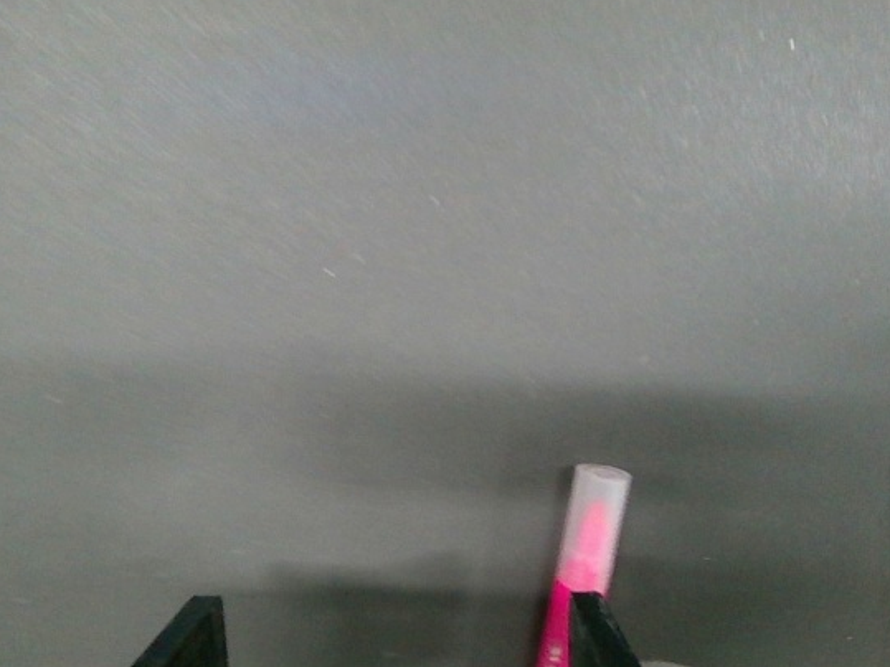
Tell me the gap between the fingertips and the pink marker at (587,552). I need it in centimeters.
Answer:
The gap is 6.1 cm.
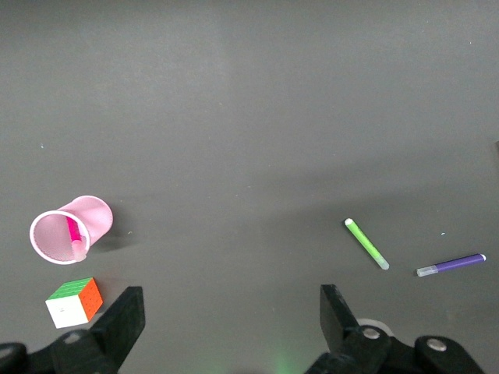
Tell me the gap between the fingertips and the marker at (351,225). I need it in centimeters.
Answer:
The gap is 44.0 cm.
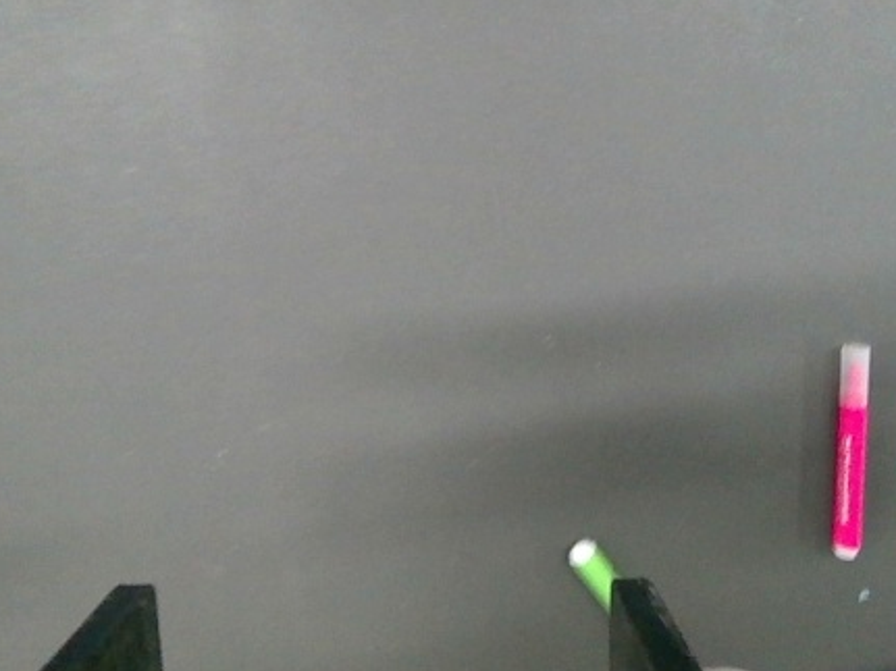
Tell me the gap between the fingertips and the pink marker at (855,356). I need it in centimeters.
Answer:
The gap is 39.8 cm.
